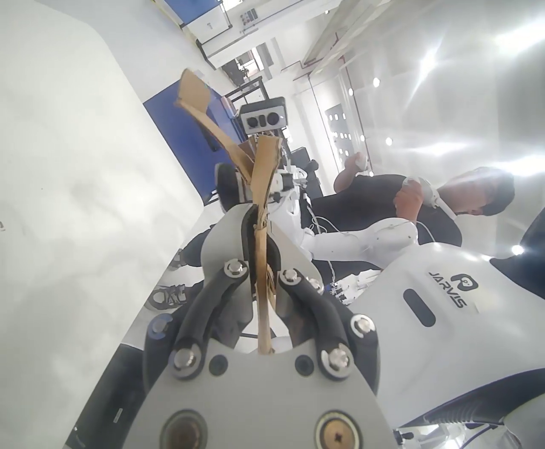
nearer of the spot at pixel (x=422, y=117) and the cardboard seen at (x=263, y=171): the cardboard seen at (x=263, y=171)
the spot at pixel (x=117, y=394) distance from viewpoint: 56.6 cm
the spot at pixel (x=393, y=83) z distance from camera: 510.8 cm
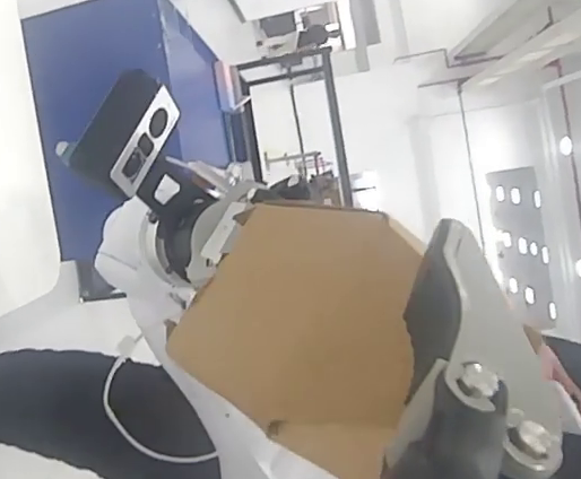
nearer of the carton seen at (x=302, y=329) and the spot at pixel (x=382, y=177): the carton seen at (x=302, y=329)
the spot at pixel (x=462, y=80) distance from viewpoint: 773.8 cm
the spot at pixel (x=558, y=153) z distance from camera: 744.1 cm
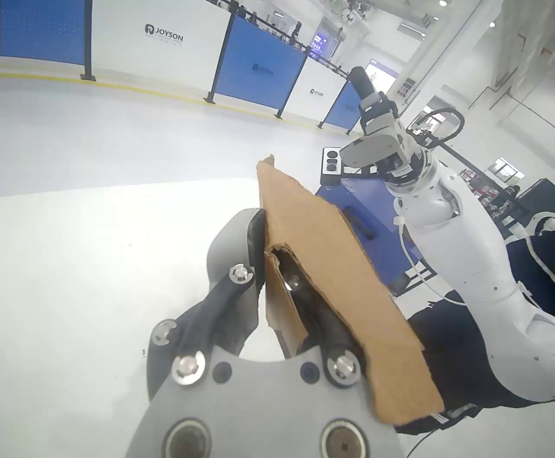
nearer of the spot at pixel (x=187, y=445) and the spot at pixel (x=473, y=82): the spot at pixel (x=187, y=445)
the cardboard panel seen at (x=334, y=277) distance from viewpoint: 8.4 cm
the spot at pixel (x=427, y=87) z distance from camera: 441.0 cm
